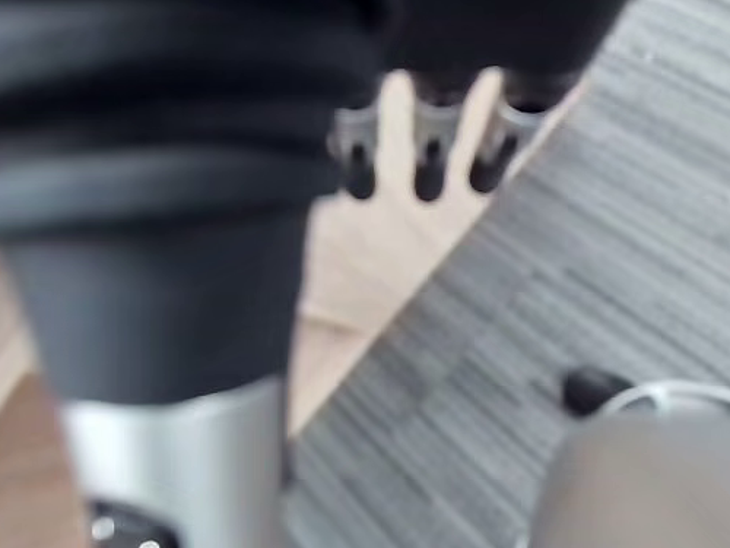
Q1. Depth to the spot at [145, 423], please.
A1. 6.4cm.

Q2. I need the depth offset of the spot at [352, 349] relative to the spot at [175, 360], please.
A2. 58.0cm.

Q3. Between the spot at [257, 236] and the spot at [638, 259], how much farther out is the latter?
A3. 50.8cm.

